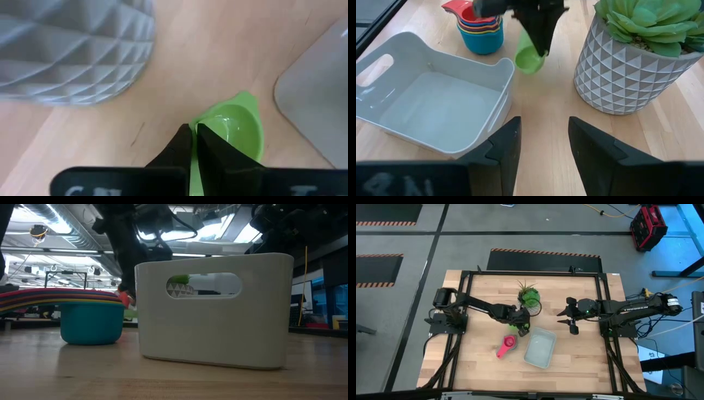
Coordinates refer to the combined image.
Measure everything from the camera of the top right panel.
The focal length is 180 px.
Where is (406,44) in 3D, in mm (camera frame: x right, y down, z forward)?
(-190, -81, 268)

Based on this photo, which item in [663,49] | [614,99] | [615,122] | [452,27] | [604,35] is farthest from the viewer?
[452,27]

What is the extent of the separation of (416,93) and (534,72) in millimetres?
199

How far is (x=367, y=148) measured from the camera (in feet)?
0.787

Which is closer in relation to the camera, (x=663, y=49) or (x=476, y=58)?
(x=663, y=49)

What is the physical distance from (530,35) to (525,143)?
0.503 feet

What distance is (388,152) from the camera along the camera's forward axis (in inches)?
9.33

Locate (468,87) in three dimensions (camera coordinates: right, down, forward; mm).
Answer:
(-104, -16, 301)

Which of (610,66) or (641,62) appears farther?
(610,66)

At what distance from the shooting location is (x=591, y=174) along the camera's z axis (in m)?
0.077

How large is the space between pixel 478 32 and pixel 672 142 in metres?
0.350

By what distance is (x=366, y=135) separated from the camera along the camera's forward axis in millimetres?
250

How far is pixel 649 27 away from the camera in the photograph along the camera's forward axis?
0.582 ft

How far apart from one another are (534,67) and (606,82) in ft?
0.382

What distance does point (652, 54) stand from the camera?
0.586 feet

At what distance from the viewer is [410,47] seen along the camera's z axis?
0.274 m

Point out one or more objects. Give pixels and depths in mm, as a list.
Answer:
- white faceted pot (636, 73): 200 mm

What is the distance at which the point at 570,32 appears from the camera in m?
0.403
